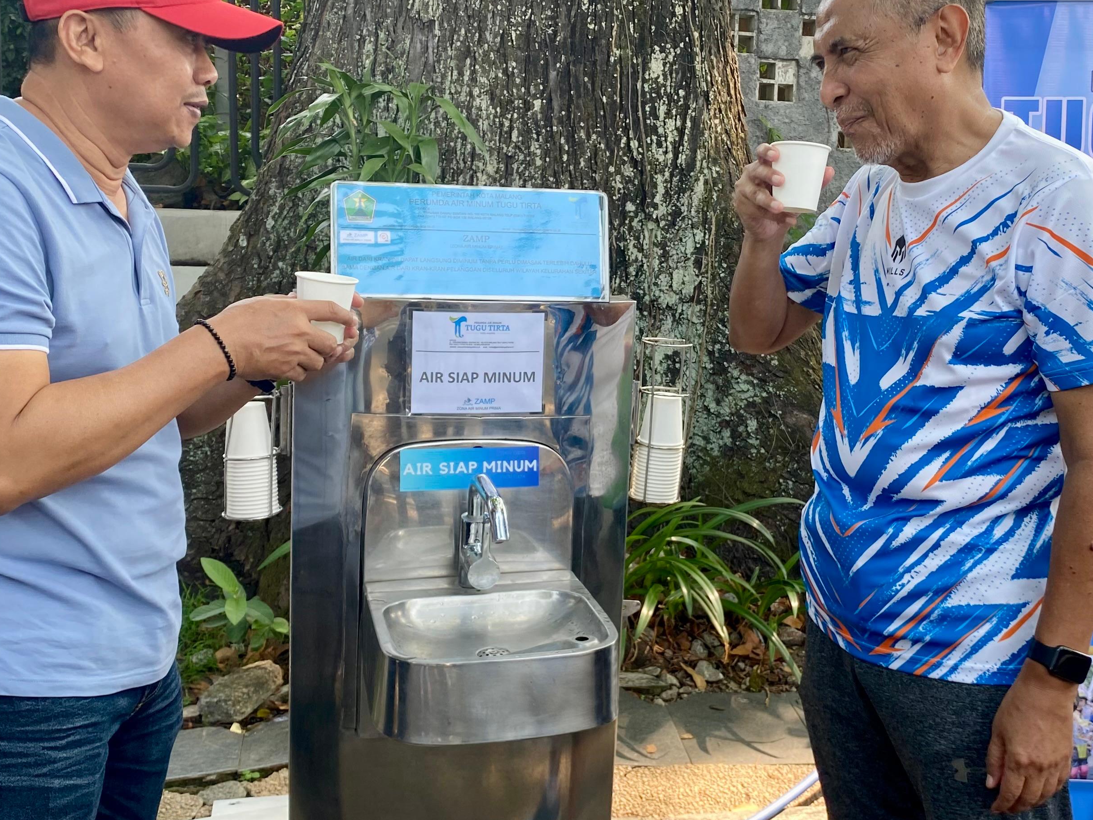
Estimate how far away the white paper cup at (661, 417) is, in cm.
232.2
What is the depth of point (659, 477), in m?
2.33
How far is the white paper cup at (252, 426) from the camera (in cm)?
202.9
